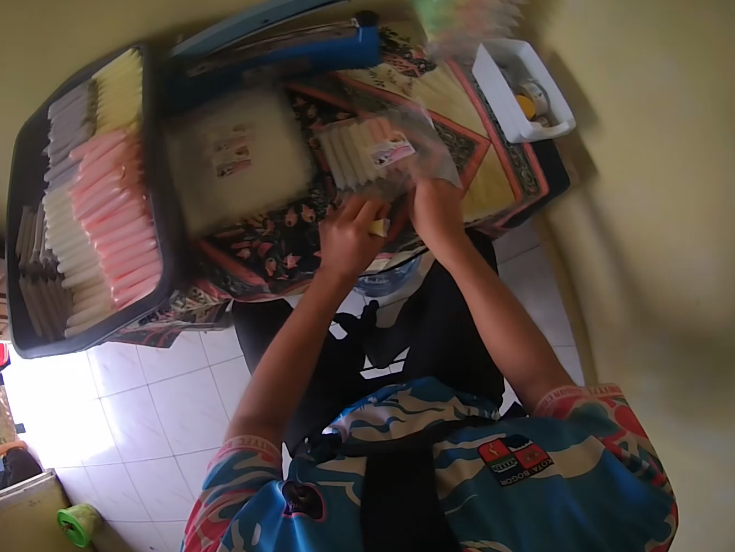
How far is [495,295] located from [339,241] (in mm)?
213

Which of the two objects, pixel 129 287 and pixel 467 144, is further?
pixel 467 144

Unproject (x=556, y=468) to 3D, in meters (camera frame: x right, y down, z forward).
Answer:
(0.151, 0.149, 0.204)

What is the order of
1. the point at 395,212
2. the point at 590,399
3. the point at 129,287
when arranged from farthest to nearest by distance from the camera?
1. the point at 395,212
2. the point at 129,287
3. the point at 590,399

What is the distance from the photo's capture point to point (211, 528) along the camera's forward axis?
0.216 meters

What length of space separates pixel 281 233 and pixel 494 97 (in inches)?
17.55

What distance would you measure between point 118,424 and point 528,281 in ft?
5.527

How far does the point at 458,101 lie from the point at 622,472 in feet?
1.992

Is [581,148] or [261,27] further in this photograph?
[581,148]

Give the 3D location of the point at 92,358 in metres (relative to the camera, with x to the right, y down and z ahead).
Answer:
(-1.164, 0.359, 1.061)

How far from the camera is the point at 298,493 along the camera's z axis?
24.3 centimetres

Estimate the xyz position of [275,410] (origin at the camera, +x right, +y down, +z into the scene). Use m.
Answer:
(-0.117, 0.174, 0.404)

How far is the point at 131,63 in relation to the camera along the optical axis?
0.386 metres

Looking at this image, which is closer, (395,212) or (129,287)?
(129,287)

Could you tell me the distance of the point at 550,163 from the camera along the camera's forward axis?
22.05 inches

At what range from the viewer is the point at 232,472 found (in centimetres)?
29.8

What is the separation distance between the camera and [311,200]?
0.504 m

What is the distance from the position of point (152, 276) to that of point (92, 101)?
369mm

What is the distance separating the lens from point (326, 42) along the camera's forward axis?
47.6cm

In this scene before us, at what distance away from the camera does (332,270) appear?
0.450 metres

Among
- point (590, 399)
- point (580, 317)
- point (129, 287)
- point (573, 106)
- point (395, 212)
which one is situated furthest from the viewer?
point (580, 317)

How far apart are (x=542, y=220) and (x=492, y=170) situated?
470 mm

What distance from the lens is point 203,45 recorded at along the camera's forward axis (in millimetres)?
403
